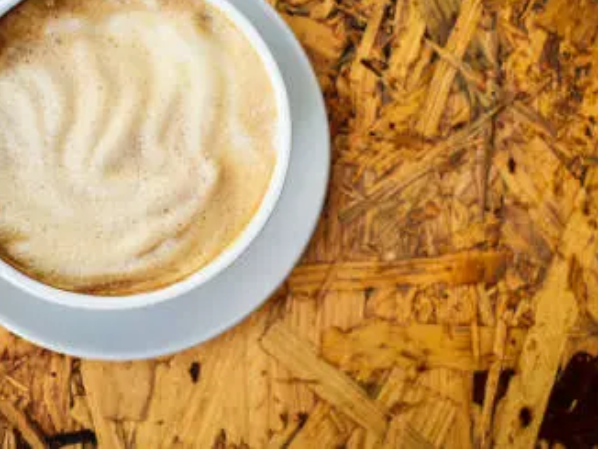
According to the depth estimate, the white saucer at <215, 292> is 12 inches from the camera.
